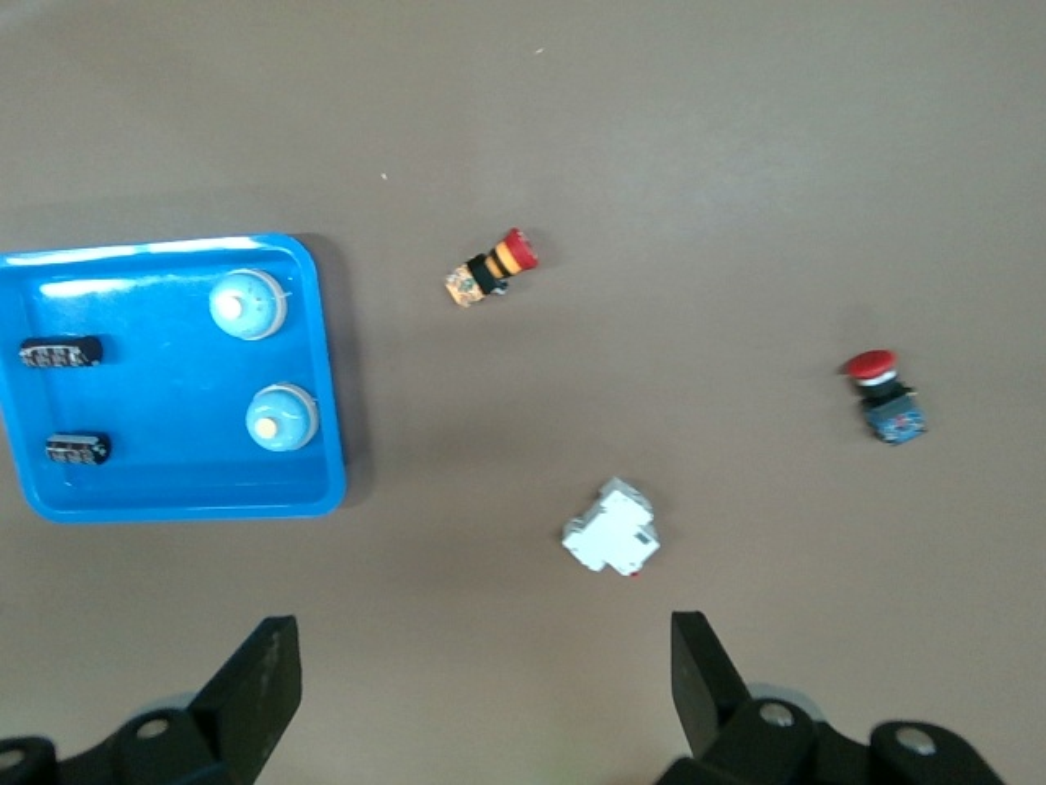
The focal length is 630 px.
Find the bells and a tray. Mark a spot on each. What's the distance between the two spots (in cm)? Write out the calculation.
Bells: pixel (250, 306), depth ≈ 54.8 cm
Tray: pixel (182, 489), depth ≈ 63.3 cm
Difference in the image plane ≈ 20.3 cm
Depth difference = 63.3 − 54.8 = 8.5 cm
Distance = √(difference in the image plane² + depth difference²) = √(20.3² + 8.5²) = 22.0 cm
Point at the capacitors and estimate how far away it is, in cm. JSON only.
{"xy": [51, 352], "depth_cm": 58.0}
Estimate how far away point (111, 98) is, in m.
0.56
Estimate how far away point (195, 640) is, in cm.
68.5
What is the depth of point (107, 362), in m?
0.61
